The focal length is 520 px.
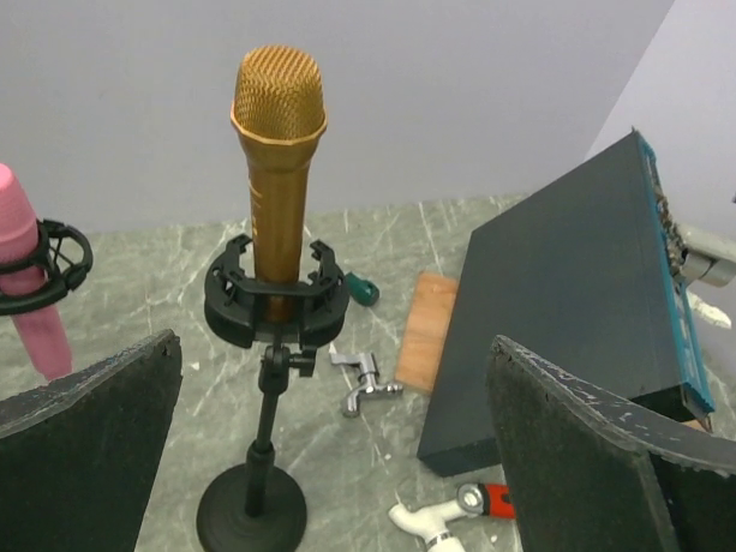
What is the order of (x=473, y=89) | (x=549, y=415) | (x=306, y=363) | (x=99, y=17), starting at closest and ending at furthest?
(x=549, y=415)
(x=306, y=363)
(x=99, y=17)
(x=473, y=89)

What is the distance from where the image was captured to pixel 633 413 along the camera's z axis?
3.56 inches

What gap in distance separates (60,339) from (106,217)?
37.6cm

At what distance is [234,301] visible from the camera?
357 millimetres

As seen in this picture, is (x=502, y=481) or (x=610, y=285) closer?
(x=610, y=285)

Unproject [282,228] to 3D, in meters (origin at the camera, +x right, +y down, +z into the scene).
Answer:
(-0.053, -0.029, 0.319)

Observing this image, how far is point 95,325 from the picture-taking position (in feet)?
2.116

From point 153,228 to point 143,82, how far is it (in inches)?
9.00

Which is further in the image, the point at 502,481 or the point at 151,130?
the point at 151,130

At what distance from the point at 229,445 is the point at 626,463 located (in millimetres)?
561

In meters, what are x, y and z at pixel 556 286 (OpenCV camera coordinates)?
(0.216, 0.012, 0.599)

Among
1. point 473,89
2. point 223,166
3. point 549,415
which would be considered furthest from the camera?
point 473,89

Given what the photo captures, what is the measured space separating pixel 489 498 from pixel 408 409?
14.6 centimetres

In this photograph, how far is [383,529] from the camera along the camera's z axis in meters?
0.544

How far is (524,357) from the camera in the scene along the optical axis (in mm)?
122

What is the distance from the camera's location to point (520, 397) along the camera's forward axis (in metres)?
0.118

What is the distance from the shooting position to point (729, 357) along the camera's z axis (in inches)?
33.68

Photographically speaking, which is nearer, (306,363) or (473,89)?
(306,363)

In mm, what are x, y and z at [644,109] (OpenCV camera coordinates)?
(496, -299, 942)

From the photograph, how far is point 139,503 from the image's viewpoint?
4.69 inches

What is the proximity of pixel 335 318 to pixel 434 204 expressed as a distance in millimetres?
654

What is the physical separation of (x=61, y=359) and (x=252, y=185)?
283 millimetres

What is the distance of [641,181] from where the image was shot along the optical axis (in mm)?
612
